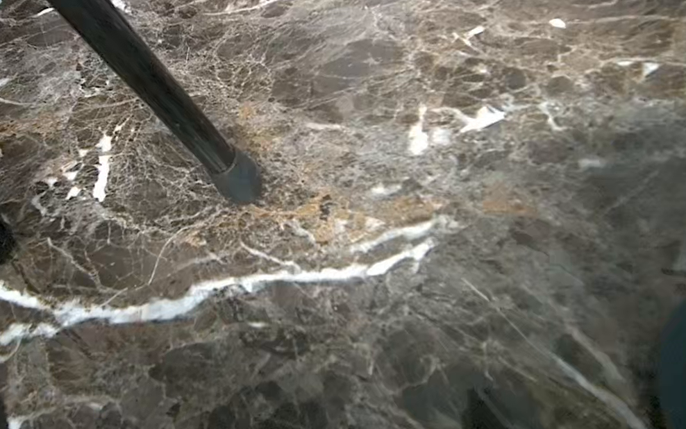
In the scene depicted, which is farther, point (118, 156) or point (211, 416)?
point (118, 156)

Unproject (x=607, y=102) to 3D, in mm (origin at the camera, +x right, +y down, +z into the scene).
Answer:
(106, -46, 221)

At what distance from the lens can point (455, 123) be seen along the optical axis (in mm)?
216

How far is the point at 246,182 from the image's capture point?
0.184m

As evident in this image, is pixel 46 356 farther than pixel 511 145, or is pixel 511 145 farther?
pixel 511 145

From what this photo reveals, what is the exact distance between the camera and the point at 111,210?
194 millimetres

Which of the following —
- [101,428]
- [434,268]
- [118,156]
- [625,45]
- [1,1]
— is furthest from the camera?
[1,1]

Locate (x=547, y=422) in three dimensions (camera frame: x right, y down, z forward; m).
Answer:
(0.055, 0.054, 0.160)

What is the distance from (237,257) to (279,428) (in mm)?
58

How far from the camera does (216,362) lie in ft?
0.536

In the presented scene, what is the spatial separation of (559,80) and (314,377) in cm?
16.1

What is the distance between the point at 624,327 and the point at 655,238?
0.035 meters

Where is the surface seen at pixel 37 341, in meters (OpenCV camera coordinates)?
(-0.116, 0.046, 0.164)

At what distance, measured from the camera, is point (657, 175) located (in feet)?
0.666

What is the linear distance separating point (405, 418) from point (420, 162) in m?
0.092

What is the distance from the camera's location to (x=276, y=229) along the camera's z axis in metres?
0.190

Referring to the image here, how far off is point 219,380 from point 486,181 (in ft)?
0.404

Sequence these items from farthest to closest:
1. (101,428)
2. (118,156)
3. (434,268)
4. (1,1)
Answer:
(1,1), (118,156), (434,268), (101,428)

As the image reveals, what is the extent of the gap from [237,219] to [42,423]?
9.7 cm

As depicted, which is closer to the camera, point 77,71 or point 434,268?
point 434,268

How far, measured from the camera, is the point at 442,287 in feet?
0.589

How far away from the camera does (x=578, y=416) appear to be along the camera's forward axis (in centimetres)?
16.1

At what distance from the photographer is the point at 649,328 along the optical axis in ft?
0.572
